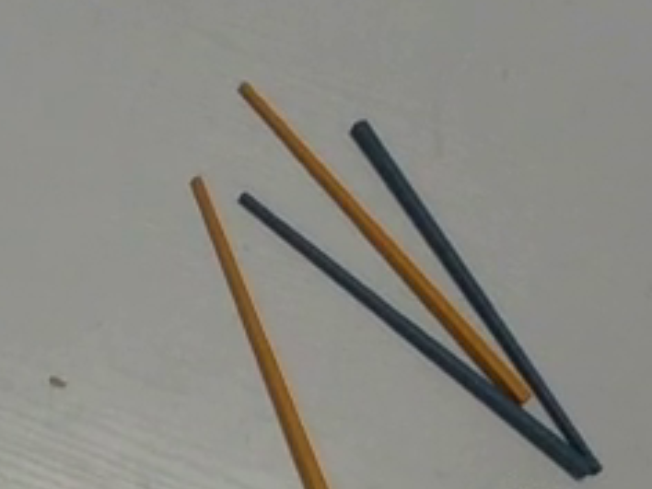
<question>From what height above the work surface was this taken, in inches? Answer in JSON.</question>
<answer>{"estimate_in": 15.5}</answer>
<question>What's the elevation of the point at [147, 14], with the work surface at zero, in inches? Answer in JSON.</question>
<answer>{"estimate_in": 0.0}</answer>
